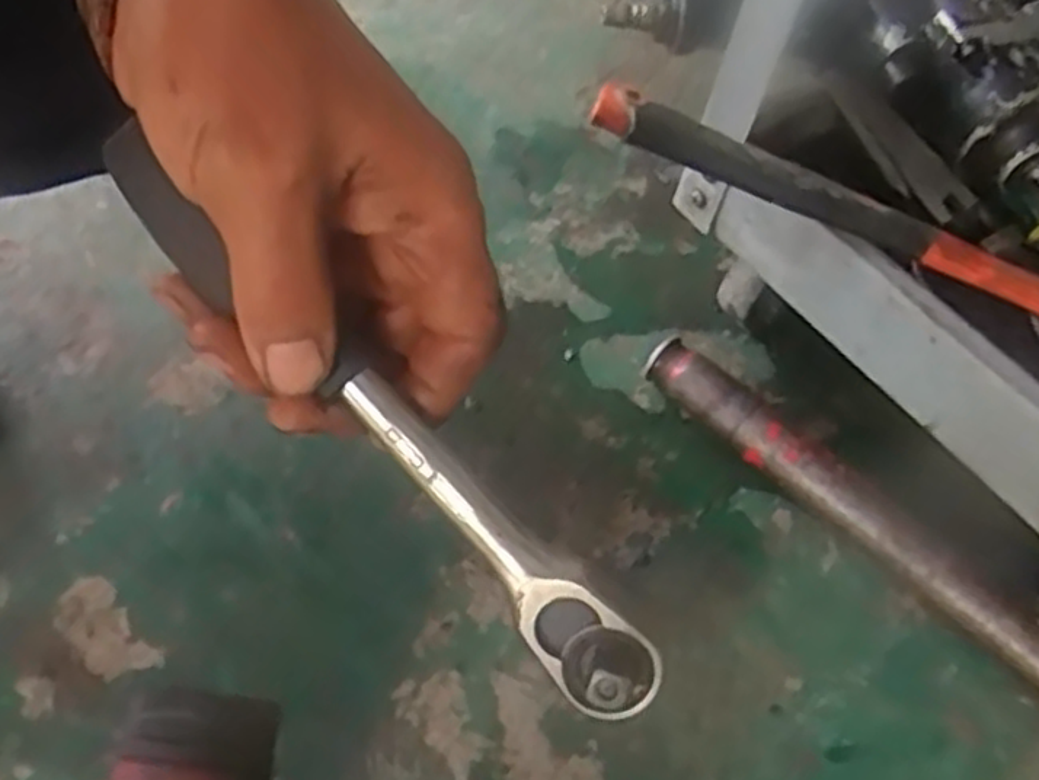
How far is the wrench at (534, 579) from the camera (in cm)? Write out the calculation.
Edges: (103, 144), (648, 708)
Real span parallel to the image plane ≈ 19.9 cm
Apparent span = sqrt((648 - 103)^2 + (708 - 144)^2) = 784 px
Focal length ≈ 950 px
Distance = focal length * real span / apparent span = 950 * 19.9 / 784 = 24.1 cm
